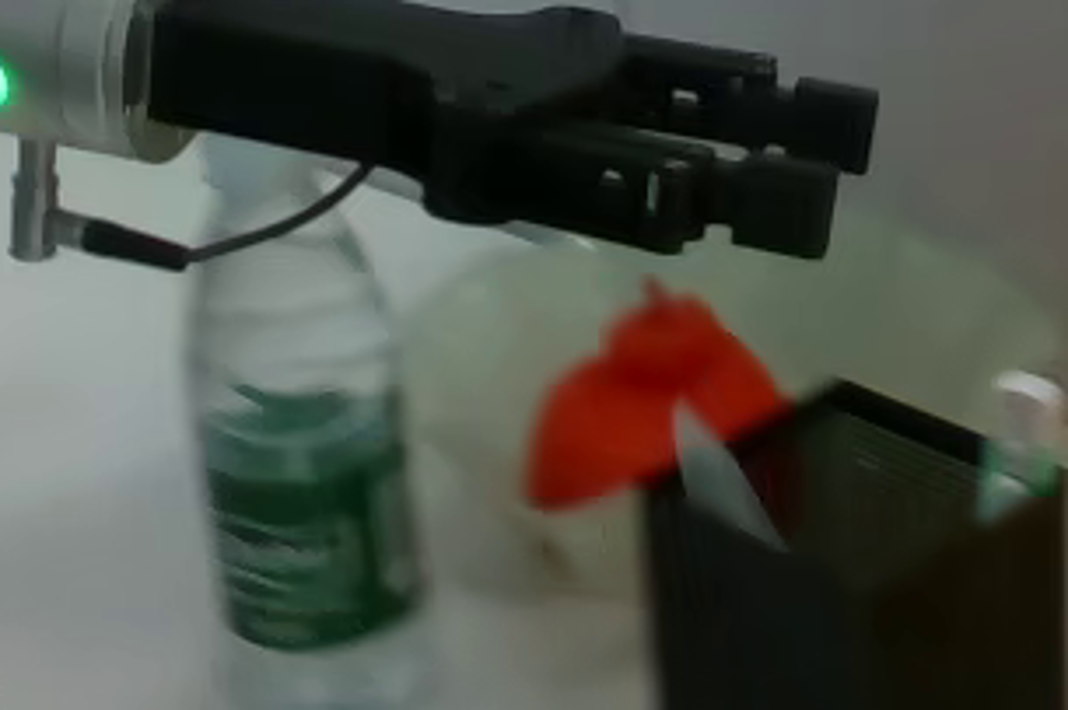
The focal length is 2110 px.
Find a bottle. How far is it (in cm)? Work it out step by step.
Position in the image: (295, 382)
Opposite edges: (209, 485), (403, 461)
Size in pixels = √((403 - 209)² + (485 - 461)²) = 195 px
True size ≈ 5.3 cm
Distance from the camera = focal length · true size / size in pixels = 2110 · 5.3 / 195 = 57.3 cm
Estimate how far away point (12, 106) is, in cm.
50.8
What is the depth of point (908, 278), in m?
0.73
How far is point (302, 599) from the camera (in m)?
0.58
